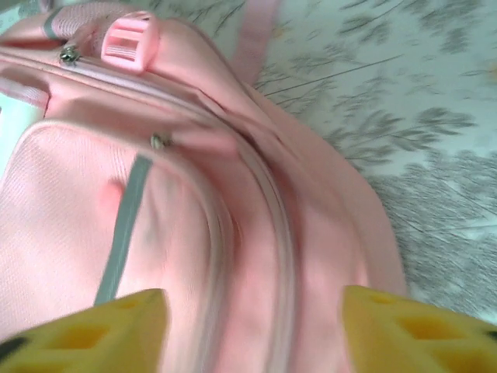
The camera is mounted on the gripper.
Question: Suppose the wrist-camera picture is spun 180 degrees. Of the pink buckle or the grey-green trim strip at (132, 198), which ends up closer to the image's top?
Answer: the grey-green trim strip

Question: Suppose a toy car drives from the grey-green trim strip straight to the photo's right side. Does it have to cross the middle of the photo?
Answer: yes

